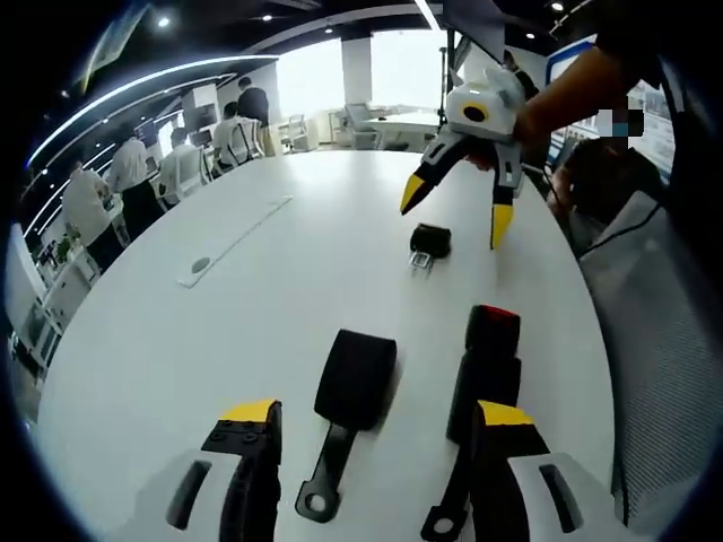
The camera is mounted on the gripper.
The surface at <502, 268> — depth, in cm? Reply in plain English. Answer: Measured from the camera, the surface at <502, 268> is 28.4 centimeters away.
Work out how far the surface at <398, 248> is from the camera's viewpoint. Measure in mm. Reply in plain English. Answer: The distance between the lens and the surface at <398, 248> is 321 millimeters.
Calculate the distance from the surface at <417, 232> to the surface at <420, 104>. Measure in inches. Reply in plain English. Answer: Between the surface at <417, 232> and the surface at <420, 104>, the distance is 160.2 inches.
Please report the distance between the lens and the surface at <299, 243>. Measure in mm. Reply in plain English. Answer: The surface at <299, 243> has a depth from the camera of 347 millimeters.
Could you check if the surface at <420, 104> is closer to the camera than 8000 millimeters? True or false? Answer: True
